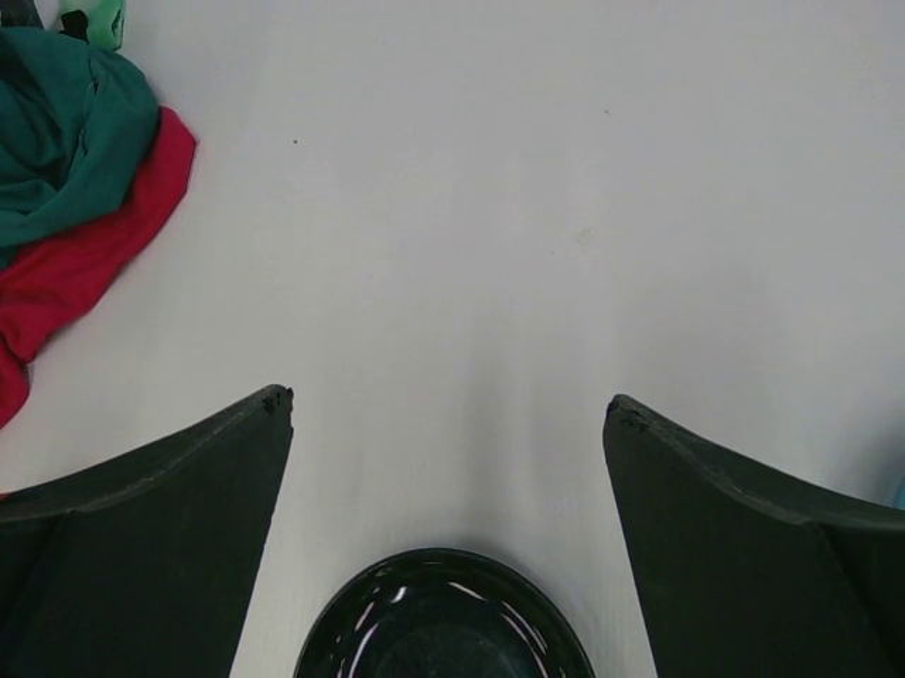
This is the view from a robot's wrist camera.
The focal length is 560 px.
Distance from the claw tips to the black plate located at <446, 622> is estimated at 6.3 inches.
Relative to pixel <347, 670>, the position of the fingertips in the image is higher.
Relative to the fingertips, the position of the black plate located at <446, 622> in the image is lower.
